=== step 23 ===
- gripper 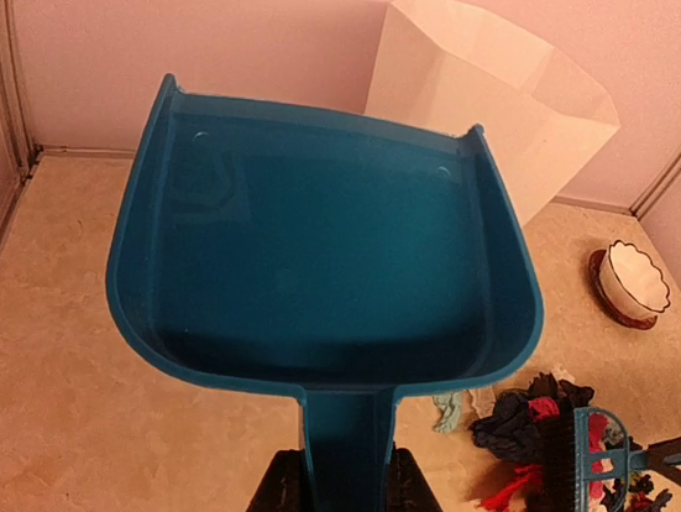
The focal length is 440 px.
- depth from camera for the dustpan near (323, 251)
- Roughly 12.9 cm
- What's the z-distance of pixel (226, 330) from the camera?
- Roughly 11.2 cm
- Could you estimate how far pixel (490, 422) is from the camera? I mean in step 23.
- Roughly 39.4 cm
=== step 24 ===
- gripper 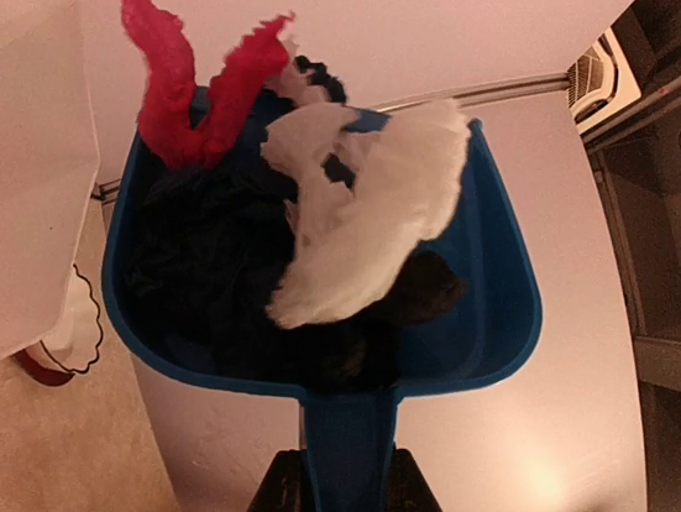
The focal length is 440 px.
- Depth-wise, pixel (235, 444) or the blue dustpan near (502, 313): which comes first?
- The blue dustpan near (502, 313)
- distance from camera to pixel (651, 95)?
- Roughly 170.5 cm
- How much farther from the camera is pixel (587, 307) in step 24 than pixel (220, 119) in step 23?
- 61.7 cm
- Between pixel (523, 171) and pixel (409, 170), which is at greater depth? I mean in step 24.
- Pixel (523, 171)
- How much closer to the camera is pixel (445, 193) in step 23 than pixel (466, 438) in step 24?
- 59.2 cm
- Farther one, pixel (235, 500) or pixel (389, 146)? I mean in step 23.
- Pixel (235, 500)
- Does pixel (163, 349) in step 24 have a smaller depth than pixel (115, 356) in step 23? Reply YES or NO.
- YES
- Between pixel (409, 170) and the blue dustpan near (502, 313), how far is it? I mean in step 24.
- Roughly 6.0 cm
